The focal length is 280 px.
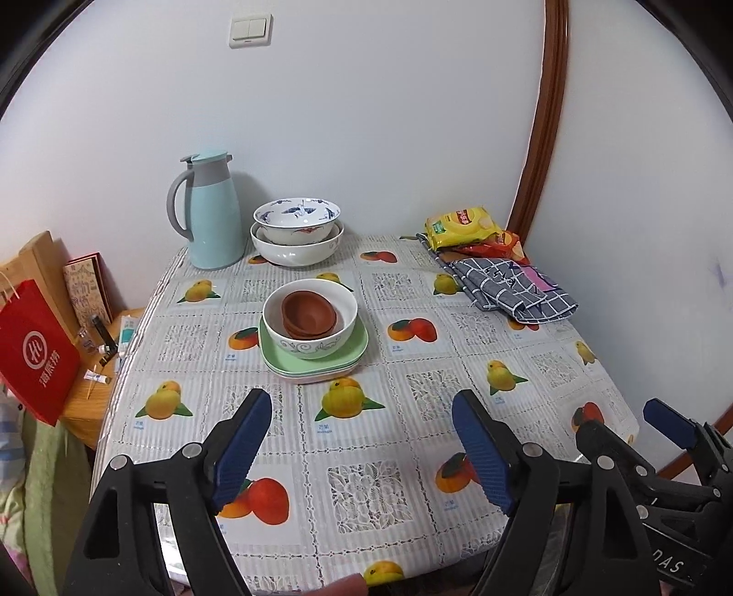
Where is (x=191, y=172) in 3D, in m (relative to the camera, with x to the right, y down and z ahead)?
(-0.311, -0.269, 0.395)

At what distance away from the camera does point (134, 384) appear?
29.8 cm

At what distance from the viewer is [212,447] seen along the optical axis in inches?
2.96

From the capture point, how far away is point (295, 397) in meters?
0.34

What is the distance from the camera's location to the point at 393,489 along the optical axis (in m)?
0.26

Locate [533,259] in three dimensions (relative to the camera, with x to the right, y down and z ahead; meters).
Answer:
(0.543, -0.190, 0.763)

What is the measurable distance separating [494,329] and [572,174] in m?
0.54

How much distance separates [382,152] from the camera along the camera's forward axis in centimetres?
58.9

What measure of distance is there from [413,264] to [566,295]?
37.2 centimetres

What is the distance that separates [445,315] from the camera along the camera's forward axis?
19.32 inches

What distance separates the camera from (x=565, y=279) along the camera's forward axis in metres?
0.65

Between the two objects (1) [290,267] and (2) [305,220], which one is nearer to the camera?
(1) [290,267]

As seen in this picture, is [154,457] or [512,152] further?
[512,152]

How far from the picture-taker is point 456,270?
569 millimetres

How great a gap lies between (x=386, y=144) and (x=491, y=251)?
367mm

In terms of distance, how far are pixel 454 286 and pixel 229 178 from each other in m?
0.51

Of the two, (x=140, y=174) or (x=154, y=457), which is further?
(x=140, y=174)
